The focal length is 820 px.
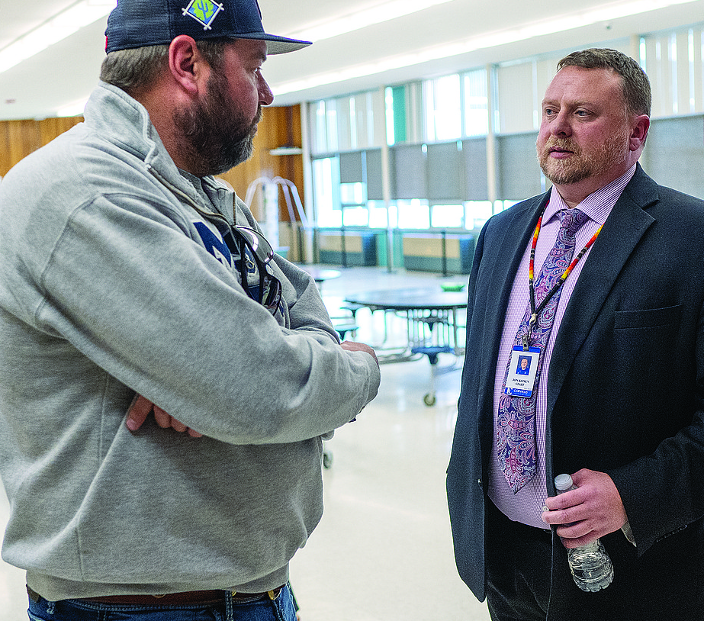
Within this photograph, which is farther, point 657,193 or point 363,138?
point 363,138

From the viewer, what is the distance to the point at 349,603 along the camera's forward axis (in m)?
3.40

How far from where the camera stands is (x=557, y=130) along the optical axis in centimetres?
176

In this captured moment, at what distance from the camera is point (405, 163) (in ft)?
57.8

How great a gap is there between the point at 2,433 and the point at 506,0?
10.1 metres

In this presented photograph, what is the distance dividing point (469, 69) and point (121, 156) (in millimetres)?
15347

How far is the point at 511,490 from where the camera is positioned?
1724 millimetres

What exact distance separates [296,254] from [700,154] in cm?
1078

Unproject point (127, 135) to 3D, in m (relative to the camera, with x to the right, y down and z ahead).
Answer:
(-0.31, -0.24, 1.15)

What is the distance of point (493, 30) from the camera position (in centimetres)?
1224

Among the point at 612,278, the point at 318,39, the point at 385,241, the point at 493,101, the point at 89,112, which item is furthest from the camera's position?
the point at 385,241

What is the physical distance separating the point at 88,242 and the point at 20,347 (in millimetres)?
185

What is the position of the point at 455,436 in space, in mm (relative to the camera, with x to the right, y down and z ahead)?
(248, 302, 1953)

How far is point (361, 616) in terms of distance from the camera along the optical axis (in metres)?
3.28

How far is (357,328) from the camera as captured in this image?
7.08 m

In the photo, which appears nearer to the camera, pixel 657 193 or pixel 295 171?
pixel 657 193

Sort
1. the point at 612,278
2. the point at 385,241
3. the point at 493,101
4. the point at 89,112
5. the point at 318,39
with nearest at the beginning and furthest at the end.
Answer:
the point at 89,112 < the point at 612,278 < the point at 318,39 < the point at 493,101 < the point at 385,241

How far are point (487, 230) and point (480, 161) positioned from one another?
1418cm

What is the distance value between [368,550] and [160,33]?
317 cm

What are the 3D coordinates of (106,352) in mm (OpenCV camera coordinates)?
(-304, 52, 1031)

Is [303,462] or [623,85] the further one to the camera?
[623,85]

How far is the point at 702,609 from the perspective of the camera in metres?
1.60

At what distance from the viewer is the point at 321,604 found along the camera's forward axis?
3400 millimetres
